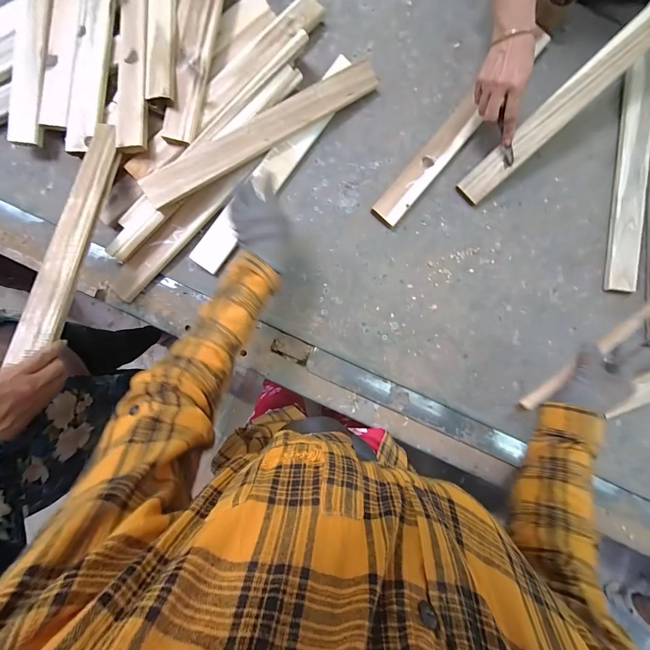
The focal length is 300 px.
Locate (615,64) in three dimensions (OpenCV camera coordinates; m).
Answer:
(0.459, -0.412, 0.476)

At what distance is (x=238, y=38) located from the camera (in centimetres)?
55.0

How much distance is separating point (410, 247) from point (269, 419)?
0.42 metres

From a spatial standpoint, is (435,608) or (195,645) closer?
(195,645)

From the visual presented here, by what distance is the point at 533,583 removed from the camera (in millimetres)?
198

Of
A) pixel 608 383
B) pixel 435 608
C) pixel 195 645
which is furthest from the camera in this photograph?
pixel 608 383

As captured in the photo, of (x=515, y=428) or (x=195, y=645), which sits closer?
(x=195, y=645)

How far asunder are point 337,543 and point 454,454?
18.15 inches

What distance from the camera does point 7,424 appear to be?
343 millimetres

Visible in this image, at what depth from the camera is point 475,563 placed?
196 millimetres

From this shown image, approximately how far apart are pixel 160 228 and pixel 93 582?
1.678 feet

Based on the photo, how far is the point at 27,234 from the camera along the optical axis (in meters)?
0.55

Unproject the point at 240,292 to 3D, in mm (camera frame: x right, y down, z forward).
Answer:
(-111, -42, 395)

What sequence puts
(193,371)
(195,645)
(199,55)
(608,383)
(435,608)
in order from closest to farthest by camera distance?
(195,645) < (435,608) < (193,371) < (608,383) < (199,55)

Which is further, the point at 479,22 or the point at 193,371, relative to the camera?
the point at 479,22

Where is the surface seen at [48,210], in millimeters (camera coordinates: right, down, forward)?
(-523, -217, 569)

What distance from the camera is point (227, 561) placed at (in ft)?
0.53

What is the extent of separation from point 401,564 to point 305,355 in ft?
1.32

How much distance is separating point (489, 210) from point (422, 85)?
26.5 cm

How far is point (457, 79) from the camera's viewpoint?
21.91 inches

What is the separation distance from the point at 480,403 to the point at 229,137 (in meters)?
0.65

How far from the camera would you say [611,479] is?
569mm

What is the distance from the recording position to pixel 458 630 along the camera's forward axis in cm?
16.1
